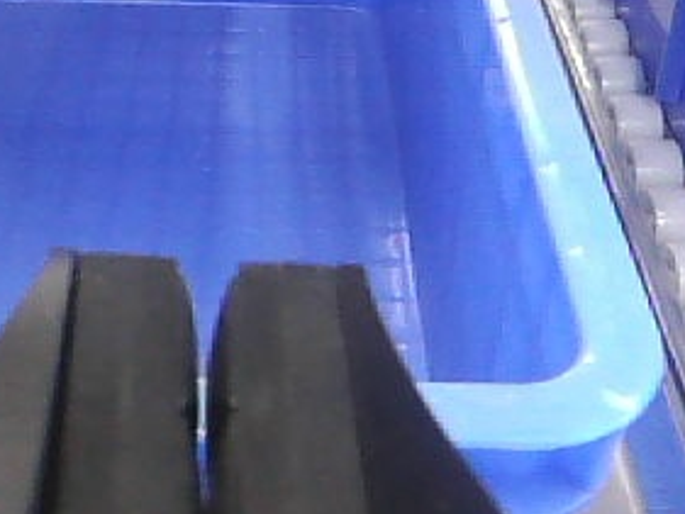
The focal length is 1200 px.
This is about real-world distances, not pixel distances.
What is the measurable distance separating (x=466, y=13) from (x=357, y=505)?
31.7 centimetres

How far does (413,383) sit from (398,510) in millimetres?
21

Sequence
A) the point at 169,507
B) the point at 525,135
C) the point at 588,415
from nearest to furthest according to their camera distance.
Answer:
the point at 169,507 < the point at 588,415 < the point at 525,135

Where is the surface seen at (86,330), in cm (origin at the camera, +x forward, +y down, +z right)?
(10.7, 0.7, -2.3)

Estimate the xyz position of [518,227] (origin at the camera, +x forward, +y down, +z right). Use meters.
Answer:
(0.311, -0.008, 0.043)

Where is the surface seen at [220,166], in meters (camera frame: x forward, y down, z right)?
(0.536, -0.039, -0.054)

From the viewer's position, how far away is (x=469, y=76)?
1.255ft

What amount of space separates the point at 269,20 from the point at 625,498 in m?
0.317

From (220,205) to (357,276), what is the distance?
399 millimetres

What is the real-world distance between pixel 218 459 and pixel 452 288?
0.320 m

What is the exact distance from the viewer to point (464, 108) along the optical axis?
39.3cm

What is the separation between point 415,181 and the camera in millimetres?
501

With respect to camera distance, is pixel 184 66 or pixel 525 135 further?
pixel 184 66

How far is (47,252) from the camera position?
0.486 metres

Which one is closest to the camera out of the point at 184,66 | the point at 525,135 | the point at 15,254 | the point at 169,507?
the point at 169,507

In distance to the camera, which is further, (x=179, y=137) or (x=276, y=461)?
(x=179, y=137)

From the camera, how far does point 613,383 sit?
0.242 metres

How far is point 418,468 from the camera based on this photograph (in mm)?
95

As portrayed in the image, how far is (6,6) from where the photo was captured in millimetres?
618

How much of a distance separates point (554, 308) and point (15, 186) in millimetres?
306

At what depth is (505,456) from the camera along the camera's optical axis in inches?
9.26

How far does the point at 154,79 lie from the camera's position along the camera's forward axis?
0.580 m
